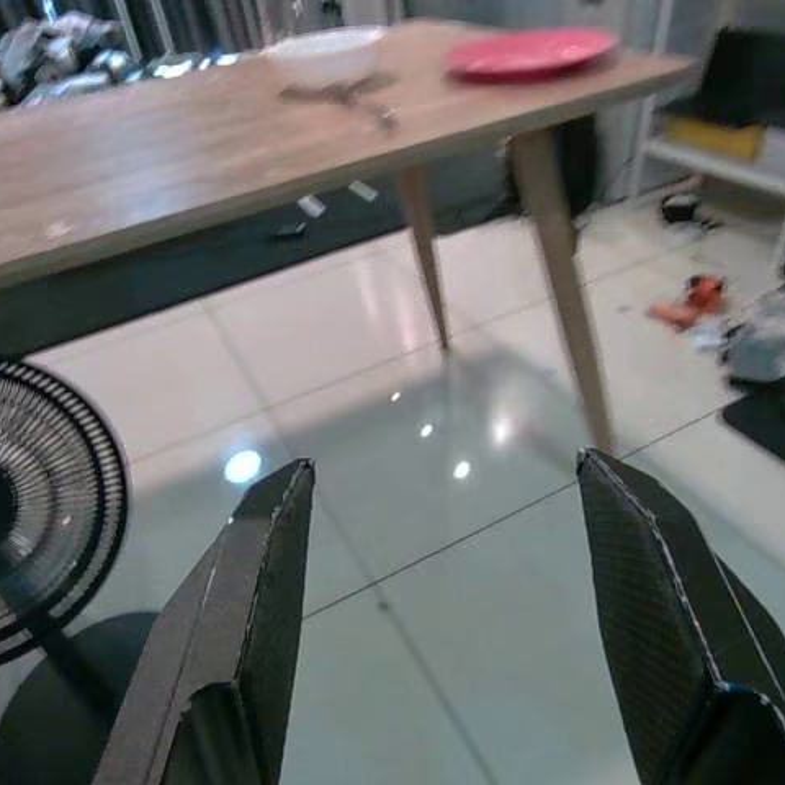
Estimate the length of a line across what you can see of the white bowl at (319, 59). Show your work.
Actual size ≈ 11.7 cm
Endpoints: (276, 67), (378, 50)
Size in the image = √((378 − 276)² + (67 − 50)²) = 103 px
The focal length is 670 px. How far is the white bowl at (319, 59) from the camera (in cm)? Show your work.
Distance from the camera = focal length × actual size / size in the image = 670 × 11.7 / 103 = 76.1 cm
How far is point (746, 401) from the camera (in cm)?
121.6
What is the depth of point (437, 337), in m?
1.46
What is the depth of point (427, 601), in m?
0.96
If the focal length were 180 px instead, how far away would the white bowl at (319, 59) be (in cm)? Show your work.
Distance from the camera = focal length × actual size / size in the image = 180 × 11.7 / 103 = 20.4 cm
